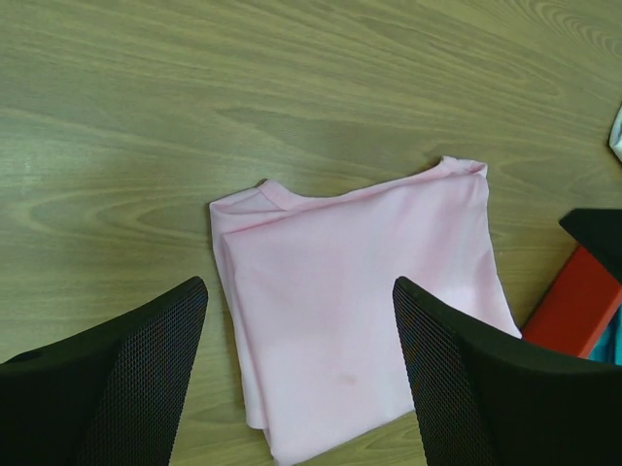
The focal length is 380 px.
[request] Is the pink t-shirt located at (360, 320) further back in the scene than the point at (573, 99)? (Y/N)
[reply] N
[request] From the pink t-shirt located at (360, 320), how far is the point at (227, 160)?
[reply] 15.9 centimeters
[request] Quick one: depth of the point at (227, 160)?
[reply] 26.5 centimeters
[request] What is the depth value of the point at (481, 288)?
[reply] 34.9 centimeters
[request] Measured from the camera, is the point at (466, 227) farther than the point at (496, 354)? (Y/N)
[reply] Y
